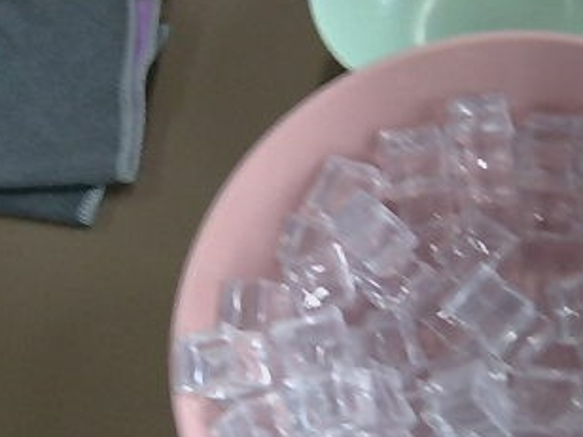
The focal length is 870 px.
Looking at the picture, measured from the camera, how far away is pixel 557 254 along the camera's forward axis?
0.312m

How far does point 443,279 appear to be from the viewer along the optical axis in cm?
31.6

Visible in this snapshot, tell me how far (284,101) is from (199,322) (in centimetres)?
16.3

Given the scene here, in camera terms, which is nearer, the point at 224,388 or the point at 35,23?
the point at 224,388

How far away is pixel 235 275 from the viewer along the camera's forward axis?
12.29 inches

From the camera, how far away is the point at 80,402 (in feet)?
1.336

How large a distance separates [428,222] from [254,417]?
98 millimetres

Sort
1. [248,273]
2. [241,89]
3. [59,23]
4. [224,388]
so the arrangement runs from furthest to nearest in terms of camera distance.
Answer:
[59,23] > [241,89] > [248,273] > [224,388]

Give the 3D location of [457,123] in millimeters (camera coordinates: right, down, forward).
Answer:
(61, -35, 322)

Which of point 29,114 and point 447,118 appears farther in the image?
point 29,114

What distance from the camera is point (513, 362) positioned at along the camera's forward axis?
0.972ft

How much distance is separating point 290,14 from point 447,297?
0.195 m

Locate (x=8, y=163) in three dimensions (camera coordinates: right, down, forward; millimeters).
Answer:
(-144, -28, 458)

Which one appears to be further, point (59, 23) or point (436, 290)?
point (59, 23)

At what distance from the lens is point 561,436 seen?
27.6 cm

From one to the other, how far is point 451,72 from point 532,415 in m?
0.123

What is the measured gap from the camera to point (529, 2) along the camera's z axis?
15.49 inches

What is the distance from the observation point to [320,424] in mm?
288

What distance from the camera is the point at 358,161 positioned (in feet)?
1.086

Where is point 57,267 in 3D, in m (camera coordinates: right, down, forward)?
(-0.115, 0.025, 0.439)

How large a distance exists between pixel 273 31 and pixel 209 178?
0.273 ft

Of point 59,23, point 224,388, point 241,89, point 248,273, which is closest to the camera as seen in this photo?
point 224,388

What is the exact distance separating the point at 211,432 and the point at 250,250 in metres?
0.068
